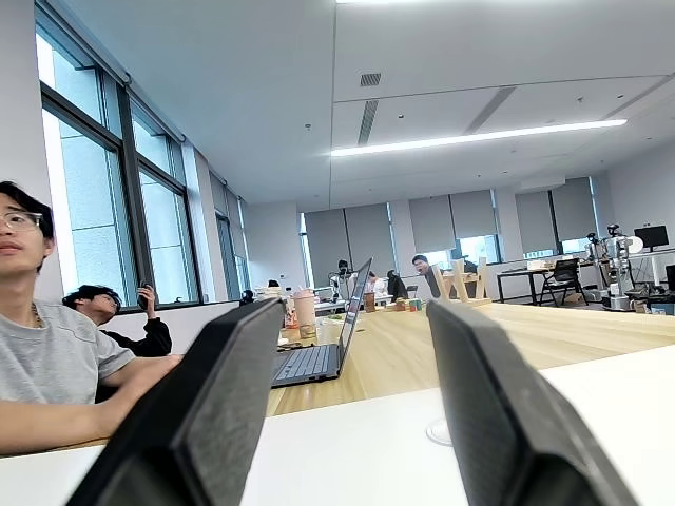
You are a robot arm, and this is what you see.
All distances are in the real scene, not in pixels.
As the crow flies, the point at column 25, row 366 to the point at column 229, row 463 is 79.8 centimetres.
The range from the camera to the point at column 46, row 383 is 61.5 centimetres.
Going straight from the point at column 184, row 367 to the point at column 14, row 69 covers 198.6 centimetres.
